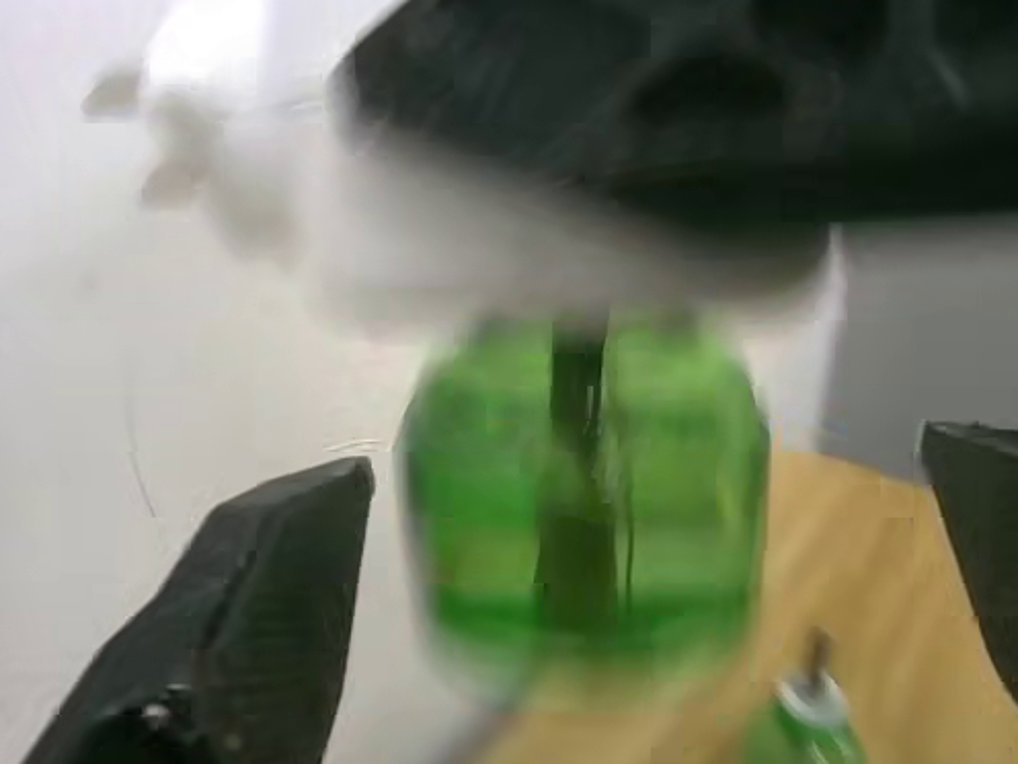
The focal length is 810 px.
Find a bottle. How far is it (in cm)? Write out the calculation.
Pixel: (801, 756)
Endpoints: (758, 717), (863, 757)
Apparent size = √((863 - 758)² + (757 - 717)²) = 112 px
True size ≈ 3.9 cm
Depth = focal length · true size / apparent size = 810 · 3.9 / 112 = 28.2 cm
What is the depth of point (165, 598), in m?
0.068
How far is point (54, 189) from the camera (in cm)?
15.5
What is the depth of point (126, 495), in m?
0.182
